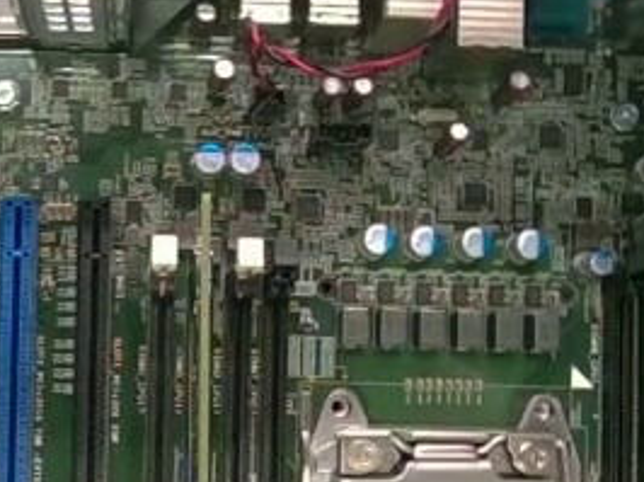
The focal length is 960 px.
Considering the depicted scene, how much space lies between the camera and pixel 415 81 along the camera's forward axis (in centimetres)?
27.8

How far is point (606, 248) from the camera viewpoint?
0.919 feet

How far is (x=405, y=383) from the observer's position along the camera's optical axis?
10.43 inches

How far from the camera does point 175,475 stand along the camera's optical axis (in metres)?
0.248

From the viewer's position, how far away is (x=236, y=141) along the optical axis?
0.265 metres

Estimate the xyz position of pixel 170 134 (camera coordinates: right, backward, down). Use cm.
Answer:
(-4.2, -26.2, -2.9)

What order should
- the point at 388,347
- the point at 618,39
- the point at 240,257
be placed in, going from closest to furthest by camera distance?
the point at 240,257, the point at 388,347, the point at 618,39

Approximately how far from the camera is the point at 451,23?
0.255m

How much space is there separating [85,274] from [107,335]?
0.017 meters

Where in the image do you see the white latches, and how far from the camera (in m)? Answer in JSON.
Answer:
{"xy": [161, 255], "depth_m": 0.238}

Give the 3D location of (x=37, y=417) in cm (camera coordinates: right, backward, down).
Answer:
(-7.5, -24.4, 4.7)

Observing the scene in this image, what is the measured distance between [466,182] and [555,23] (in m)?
0.050

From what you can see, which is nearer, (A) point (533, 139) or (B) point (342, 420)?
(B) point (342, 420)

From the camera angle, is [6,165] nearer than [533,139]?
Yes

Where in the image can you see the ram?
(207,458)

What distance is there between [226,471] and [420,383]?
0.058 meters

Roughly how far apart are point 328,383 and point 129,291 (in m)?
0.059

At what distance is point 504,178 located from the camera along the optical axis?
279mm

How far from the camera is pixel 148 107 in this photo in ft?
0.859
